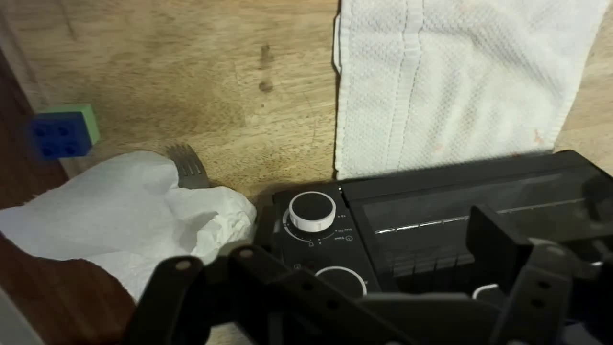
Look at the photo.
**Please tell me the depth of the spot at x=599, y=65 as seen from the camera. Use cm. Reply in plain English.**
From the lens, the spot at x=599, y=65 is about 38.4 centimetres away.

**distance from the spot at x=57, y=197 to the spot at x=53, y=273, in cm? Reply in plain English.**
The distance from the spot at x=57, y=197 to the spot at x=53, y=273 is 81.2 centimetres.

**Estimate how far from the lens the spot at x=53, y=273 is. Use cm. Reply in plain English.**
The spot at x=53, y=273 appears at a camera distance of 92.3 centimetres.

